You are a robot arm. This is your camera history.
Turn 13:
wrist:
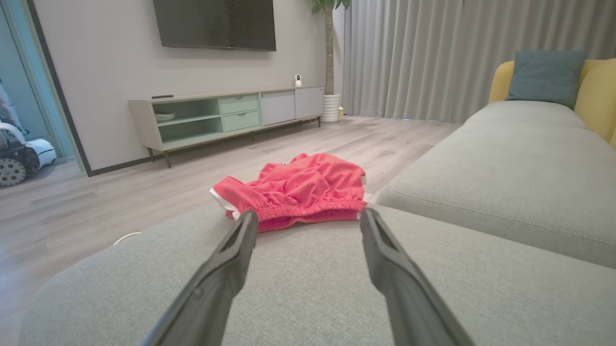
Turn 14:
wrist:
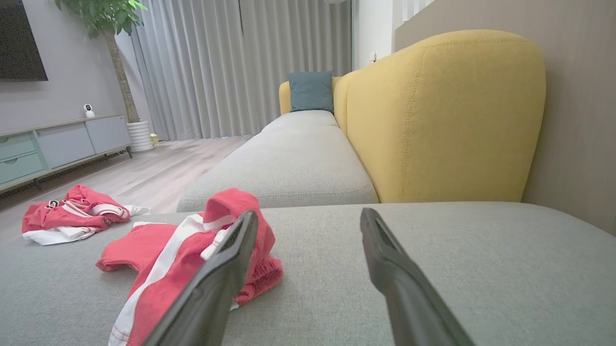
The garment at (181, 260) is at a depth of 0.22 m.
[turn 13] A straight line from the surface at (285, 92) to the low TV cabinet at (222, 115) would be 0.79 m long.
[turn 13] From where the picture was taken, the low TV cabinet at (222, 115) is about 2.28 m away.
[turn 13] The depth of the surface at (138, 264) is 0.33 m.
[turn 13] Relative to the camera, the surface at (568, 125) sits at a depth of 1.14 m.
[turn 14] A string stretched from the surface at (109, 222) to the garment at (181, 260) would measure 0.36 m.
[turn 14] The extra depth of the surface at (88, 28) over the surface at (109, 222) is 2.33 m.
